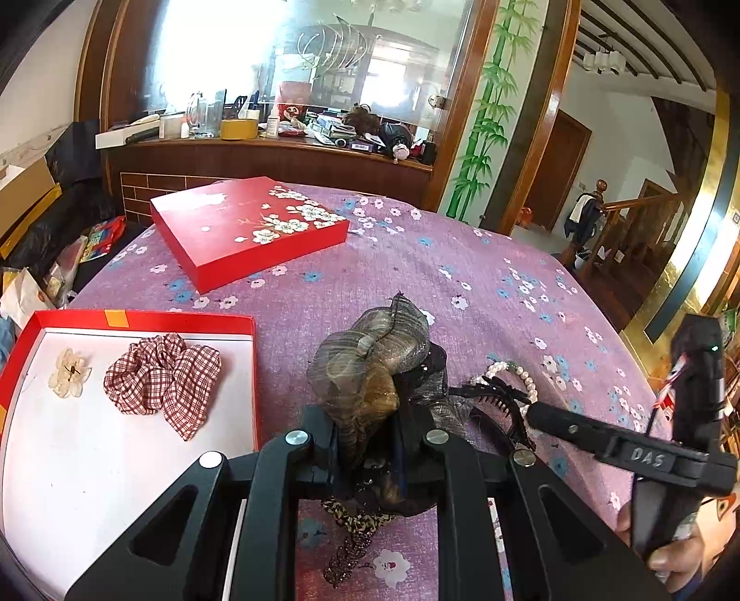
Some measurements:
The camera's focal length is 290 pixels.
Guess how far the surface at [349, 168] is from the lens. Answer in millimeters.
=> 657 mm
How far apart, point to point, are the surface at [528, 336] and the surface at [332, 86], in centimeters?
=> 82.9 cm
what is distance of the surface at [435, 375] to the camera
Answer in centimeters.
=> 12.4 cm
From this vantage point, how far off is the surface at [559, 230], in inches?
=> 151.7 in
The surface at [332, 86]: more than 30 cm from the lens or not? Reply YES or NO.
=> YES
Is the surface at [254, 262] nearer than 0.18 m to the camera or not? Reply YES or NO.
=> NO
